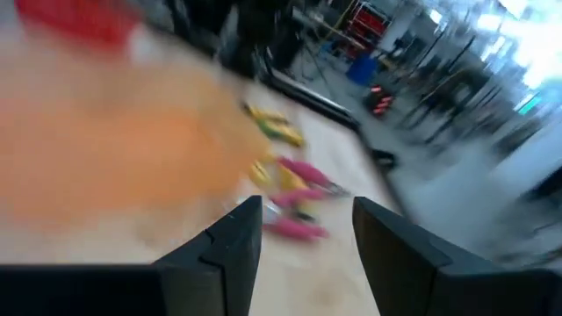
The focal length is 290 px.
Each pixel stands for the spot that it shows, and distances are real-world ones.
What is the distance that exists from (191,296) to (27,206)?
0.25 meters

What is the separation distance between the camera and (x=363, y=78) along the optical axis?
17.946 ft

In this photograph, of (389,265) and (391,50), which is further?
(391,50)

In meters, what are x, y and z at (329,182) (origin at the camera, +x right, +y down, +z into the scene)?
(0.077, 0.037, 0.452)

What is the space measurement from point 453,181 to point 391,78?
2185 millimetres

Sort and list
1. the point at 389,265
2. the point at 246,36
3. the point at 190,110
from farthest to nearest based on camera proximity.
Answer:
the point at 246,36, the point at 190,110, the point at 389,265

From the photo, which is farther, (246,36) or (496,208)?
(496,208)

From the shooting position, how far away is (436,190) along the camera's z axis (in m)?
3.58

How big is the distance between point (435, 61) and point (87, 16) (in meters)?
5.33

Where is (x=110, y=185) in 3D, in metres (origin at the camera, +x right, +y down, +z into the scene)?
(-0.164, 0.026, 0.271)

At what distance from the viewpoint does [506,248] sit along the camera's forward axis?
10.108 feet

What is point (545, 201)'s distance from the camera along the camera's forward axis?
10.687ft

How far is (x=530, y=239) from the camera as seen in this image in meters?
3.04

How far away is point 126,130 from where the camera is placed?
34.2 cm

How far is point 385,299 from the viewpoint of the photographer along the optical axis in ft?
0.26

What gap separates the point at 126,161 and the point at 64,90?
13.3 centimetres

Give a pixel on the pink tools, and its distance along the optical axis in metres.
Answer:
[302,175], 0.414 metres

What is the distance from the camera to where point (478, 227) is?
3.33 m
